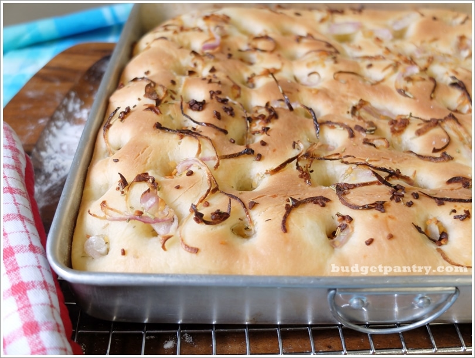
Input: How far off is the sliced red onion at column 344, row 27 from whoever took this picture?
Output: 51.8 cm
Input: Report the depth value at the focaccia bread.
Output: 40.9 cm
Input: What is the distance between the camera and the pan handle?
Output: 35.5 cm
Input: Does the camera see the surface at column 441, row 178 from a shorter distance than the surface at column 55, row 124?
Output: Yes
Input: I want the one farther from the camera, the wooden cutting board or the surface at column 192, row 137.
Output: The wooden cutting board
Input: What's the distance to the surface at column 321, row 7 from the camera position?
Output: 54.5 cm
Input: dist the sliced red onion at column 344, row 27 to the pan handle at column 363, row 303?
Output: 24.6 cm
Input: Tell me the distance between the surface at column 55, row 124 and the wooden cutting board at column 49, row 90.
Output: 3.9 cm
